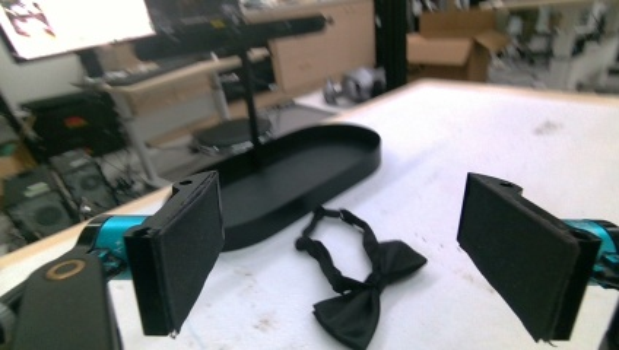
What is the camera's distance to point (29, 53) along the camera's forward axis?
1241 millimetres

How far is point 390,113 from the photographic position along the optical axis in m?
0.605

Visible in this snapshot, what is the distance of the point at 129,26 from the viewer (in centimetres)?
151.0

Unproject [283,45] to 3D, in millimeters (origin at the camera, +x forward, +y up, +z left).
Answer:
(2921, 1195, 239)

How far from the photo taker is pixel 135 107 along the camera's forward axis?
2316 millimetres

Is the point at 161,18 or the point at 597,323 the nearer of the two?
the point at 597,323

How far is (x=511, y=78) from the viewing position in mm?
2824

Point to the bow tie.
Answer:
(358, 279)

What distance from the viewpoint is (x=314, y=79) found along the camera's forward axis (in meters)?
3.258

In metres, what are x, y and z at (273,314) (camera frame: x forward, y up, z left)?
(0.246, -0.108, 0.028)

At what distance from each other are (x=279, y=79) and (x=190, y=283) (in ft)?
10.089

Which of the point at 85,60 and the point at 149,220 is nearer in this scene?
the point at 149,220

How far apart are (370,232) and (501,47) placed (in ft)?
6.864

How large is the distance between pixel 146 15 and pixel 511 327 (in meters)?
1.881

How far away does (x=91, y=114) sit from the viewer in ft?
7.629

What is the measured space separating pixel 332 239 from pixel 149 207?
258 mm

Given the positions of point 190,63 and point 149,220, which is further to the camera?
point 190,63

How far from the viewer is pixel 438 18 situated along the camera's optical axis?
2.058 metres
